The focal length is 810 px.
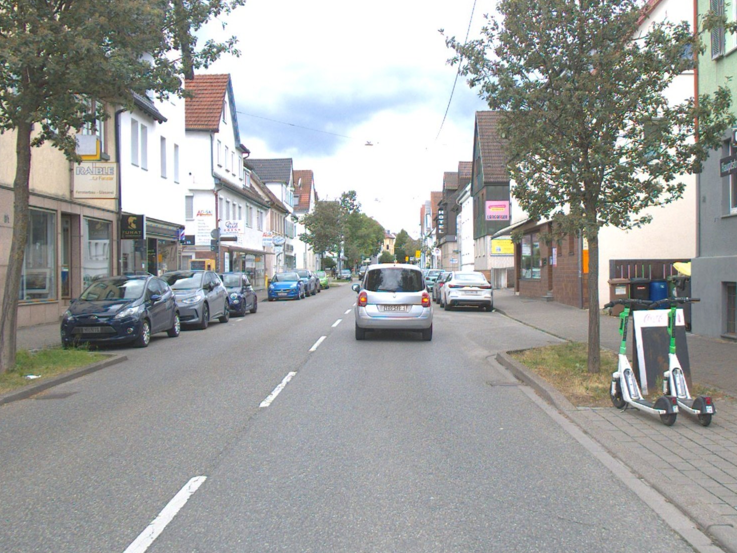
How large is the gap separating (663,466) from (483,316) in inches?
831

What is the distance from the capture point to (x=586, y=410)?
28.7ft

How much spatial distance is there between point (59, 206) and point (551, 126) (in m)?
15.9

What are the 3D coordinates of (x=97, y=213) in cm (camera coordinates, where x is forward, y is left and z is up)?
(2581, 851, 190)

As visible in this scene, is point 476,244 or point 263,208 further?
point 476,244

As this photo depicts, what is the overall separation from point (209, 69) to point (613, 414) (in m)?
8.62

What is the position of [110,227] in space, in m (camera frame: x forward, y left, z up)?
(27.26, 8.58, 1.57)

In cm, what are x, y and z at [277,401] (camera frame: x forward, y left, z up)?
(939, 104, -138)

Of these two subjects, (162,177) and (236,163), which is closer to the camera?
(162,177)

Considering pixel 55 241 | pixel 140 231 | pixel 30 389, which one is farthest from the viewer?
pixel 140 231

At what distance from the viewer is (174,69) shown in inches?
476

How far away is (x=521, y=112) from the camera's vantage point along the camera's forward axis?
12131 millimetres

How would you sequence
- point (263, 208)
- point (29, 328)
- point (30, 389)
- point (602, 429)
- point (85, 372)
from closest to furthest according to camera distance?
point (602, 429), point (30, 389), point (85, 372), point (29, 328), point (263, 208)

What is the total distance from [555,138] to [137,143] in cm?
2091

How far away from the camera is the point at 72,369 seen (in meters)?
12.7

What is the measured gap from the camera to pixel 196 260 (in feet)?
142

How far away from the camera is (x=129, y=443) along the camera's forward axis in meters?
7.44

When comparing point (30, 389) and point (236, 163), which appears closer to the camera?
point (30, 389)

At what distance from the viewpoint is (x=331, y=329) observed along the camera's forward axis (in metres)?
20.9

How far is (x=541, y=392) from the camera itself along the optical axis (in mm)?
10257

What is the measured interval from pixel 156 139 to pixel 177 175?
3.61m

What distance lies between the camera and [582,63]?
11.3 m

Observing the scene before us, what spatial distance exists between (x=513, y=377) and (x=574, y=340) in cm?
620
